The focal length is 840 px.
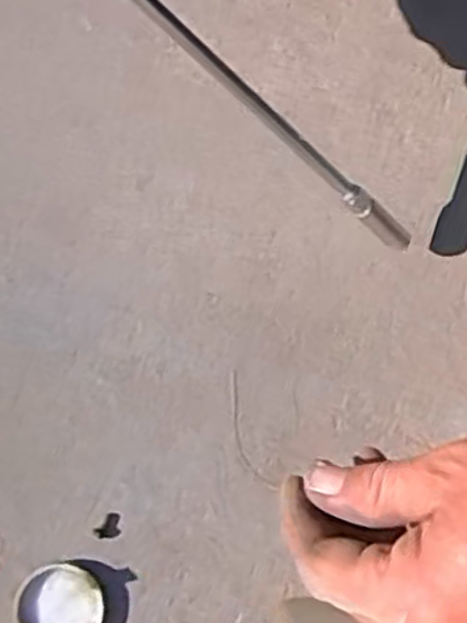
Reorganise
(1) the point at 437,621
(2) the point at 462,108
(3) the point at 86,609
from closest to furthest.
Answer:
(1) the point at 437,621 → (3) the point at 86,609 → (2) the point at 462,108

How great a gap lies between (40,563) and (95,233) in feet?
0.611

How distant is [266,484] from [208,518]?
3.7cm

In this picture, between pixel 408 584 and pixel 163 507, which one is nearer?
pixel 408 584

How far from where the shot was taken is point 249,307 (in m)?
0.495

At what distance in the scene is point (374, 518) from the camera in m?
0.303

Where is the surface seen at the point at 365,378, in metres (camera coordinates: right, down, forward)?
(0.076, 0.039, 0.491)

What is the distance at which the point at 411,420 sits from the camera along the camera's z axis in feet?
1.603

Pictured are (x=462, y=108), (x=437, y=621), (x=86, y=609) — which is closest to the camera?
(x=437, y=621)

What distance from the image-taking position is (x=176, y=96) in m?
0.512

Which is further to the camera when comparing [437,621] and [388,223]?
[388,223]

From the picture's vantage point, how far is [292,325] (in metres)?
0.494

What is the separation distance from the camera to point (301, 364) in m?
0.491

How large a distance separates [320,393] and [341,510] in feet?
0.591

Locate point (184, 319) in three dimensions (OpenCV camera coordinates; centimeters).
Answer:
(-2.8, 0.4, 49.4)

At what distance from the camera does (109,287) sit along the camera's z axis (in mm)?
495

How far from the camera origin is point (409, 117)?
51.4cm

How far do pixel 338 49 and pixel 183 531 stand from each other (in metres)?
0.305

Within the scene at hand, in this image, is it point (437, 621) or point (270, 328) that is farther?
point (270, 328)

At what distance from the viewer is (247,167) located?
504 millimetres

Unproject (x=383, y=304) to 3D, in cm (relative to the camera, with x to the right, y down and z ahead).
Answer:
(8.8, -0.4, 49.6)

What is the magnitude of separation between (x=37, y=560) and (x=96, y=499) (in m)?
0.044

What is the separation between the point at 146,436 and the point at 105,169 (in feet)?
0.529
